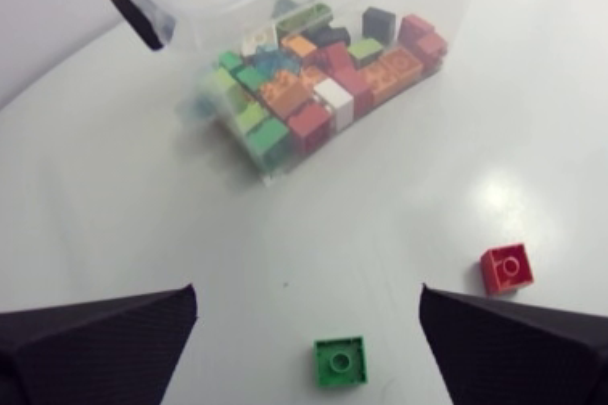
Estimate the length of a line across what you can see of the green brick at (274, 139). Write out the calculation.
Real size ≈ 3.5 cm
Edge pixels: (254, 160), (287, 127)
Apparent size = √((287 - 254)² + (160 - 127)²) = 47 px
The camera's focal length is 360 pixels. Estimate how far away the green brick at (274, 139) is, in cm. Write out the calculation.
Distance = focal length × real size / apparent size = 360 × 3.5 / 47 = 26.8 cm
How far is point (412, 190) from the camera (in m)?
0.288
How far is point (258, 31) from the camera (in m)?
0.147
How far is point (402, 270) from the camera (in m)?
0.259
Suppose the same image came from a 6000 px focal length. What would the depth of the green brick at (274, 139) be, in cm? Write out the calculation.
Distance = focal length × real size / apparent size = 6000 × 3.5 / 47 = 446.8 cm
